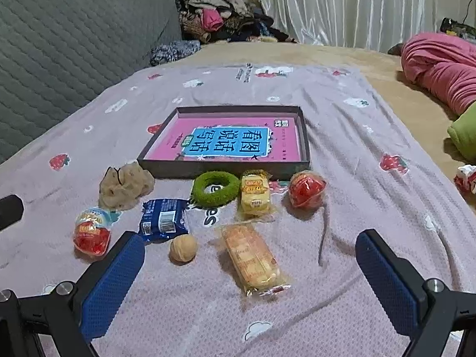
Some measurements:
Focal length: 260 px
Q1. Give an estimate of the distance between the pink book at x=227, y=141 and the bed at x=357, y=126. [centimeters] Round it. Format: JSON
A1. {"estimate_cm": 29}

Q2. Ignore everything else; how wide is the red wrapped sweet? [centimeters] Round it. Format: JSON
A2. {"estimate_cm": 5}

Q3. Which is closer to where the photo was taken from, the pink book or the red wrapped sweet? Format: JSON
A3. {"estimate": "red wrapped sweet"}

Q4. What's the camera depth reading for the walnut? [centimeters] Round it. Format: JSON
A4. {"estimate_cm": 27}

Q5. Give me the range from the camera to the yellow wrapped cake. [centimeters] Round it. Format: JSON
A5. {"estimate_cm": 34}

